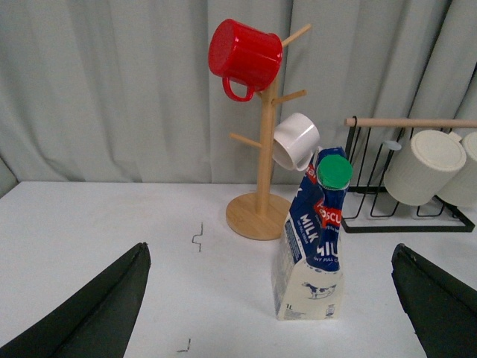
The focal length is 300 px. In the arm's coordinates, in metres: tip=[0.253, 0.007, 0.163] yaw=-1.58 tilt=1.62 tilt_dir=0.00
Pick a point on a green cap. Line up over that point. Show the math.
Green cap: pixel (335, 169)
Spot straight below the gripper: below the image
Error right in the image: about 0.080 m
Error up in the image: about 0.165 m
Image right, in the arm's axes = (cos(yaw), sin(yaw)) = (cos(-1.58), sin(-1.58)) = (-0.009, -1.000)
Image up, in the arm's axes = (-sin(yaw), cos(yaw)) = (1.000, -0.009)
Move = error right * image right + error up * image up = 0.080 * (-0.009, -1.000) + 0.165 * (1.000, -0.009) = (0.164, -0.081) m
Target = tip + move = (0.253, 0.007) + (0.164, -0.081) = (0.417, -0.074) m
Distance to move = sqrt(0.164^2 + (-0.081)^2) = 0.183 m
Lined up before the move (within 0.02 m)? 0.183 >= 0.02, so no
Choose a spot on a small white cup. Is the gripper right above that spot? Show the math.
Small white cup: pixel (297, 136)
Spot straight below the gripper: below the image
Error right in the image: about 0.084 m
Error up in the image: about 0.363 m
Image right, in the arm's axes = (cos(yaw), sin(yaw)) = (cos(-1.58), sin(-1.58)) = (-0.009, -1.000)
Image up, in the arm's axes = (-sin(yaw), cos(yaw)) = (1.000, -0.009)
Move = error right * image right + error up * image up = 0.084 * (-0.009, -1.000) + 0.363 * (1.000, -0.009) = (0.362, -0.087) m
Target = tip + move = (0.253, 0.007) + (0.362, -0.087) = (0.615, -0.080) m
Distance to move = sqrt(0.362^2 + (-0.087)^2) = 0.372 m
Lined up (within 0.02 m)? 0.372 >= 0.02, so no
